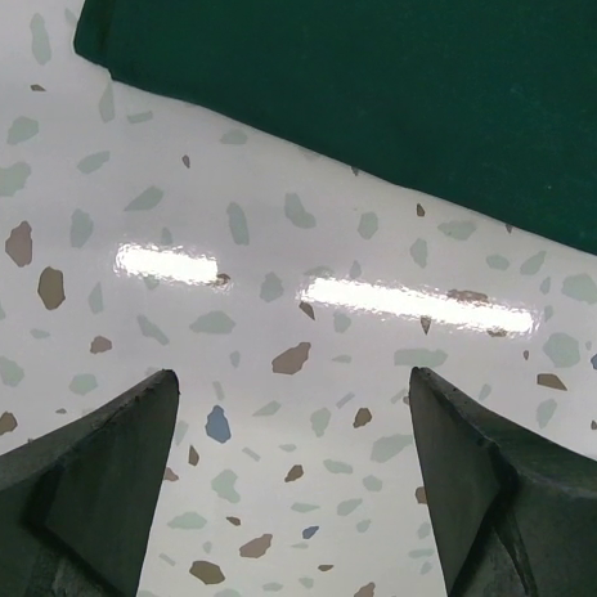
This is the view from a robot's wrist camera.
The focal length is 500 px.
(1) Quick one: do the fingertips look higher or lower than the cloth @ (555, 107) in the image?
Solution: In the image, the fingertips appear lower than the cloth @ (555, 107).
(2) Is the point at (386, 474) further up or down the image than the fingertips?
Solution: In the image, the point at (386, 474) appears further down.
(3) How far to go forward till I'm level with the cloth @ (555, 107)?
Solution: I'd say 11.2cm.
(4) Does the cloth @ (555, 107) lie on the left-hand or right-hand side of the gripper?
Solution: Should be right.
